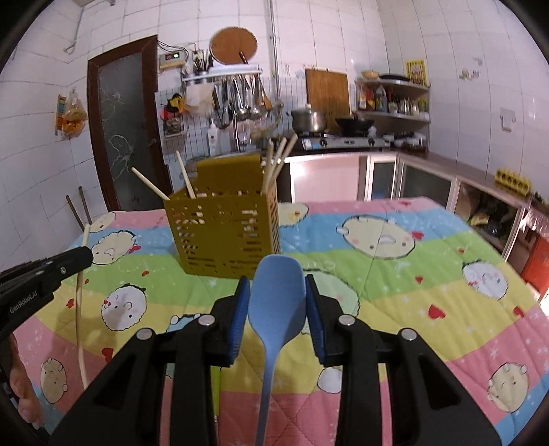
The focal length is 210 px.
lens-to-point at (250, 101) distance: 1384 millimetres.
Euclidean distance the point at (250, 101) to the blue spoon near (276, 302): 1611 millimetres.
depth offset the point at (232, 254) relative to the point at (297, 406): 150 millimetres.
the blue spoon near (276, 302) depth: 108 millimetres.
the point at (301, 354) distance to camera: 190 millimetres.
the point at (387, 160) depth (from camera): 1380 millimetres.
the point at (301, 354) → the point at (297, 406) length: 60 millimetres.
